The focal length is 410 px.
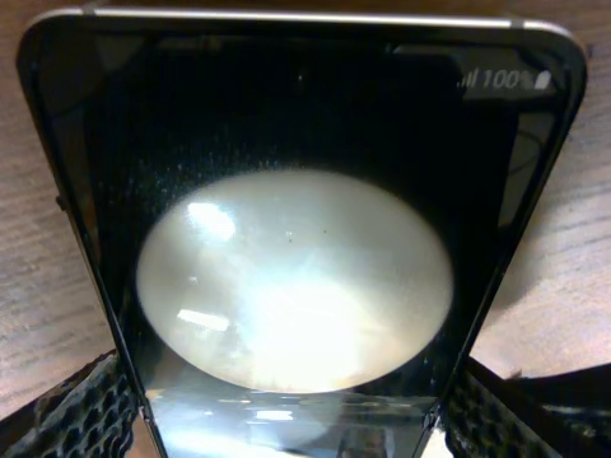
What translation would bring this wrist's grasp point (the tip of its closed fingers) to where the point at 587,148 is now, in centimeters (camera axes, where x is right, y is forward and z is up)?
(8.2, 2.2, 5.7)

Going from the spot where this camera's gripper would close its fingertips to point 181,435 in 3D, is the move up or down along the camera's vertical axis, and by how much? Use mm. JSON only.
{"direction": "down", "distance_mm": 17}

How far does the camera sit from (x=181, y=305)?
0.079 metres

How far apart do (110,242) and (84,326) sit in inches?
1.35

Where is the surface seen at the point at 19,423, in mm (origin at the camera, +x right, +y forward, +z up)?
(-43, 60, -29)

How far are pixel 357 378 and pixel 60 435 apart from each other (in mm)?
56

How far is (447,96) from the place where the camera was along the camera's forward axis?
0.061 meters

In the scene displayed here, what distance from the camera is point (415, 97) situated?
0.061 meters

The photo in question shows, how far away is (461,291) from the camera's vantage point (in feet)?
0.262

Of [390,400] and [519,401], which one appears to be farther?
[390,400]

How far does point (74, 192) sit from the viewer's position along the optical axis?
0.224 ft

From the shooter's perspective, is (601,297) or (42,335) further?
(601,297)

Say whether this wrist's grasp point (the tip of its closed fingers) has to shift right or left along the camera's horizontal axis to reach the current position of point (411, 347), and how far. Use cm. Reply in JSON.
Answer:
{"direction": "right", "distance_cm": 2.5}

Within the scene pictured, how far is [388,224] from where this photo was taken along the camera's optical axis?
7.1cm

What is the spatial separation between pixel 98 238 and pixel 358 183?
46 mm

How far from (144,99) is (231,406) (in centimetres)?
7.0

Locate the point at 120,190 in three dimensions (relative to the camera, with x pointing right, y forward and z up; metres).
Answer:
(-0.031, 0.068, 0.006)

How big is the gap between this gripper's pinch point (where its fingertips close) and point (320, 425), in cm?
1.5

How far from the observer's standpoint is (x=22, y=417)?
0.062 metres

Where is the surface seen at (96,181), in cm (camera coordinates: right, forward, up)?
(-3.4, 6.7, 0.8)

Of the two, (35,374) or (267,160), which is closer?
(267,160)

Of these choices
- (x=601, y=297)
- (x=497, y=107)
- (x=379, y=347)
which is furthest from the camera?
(x=601, y=297)

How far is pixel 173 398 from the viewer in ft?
0.306

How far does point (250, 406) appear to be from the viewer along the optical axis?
0.311 ft

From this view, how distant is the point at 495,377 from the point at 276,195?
2.19 inches

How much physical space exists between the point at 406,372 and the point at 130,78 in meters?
0.077

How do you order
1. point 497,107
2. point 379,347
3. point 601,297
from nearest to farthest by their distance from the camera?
point 497,107
point 379,347
point 601,297
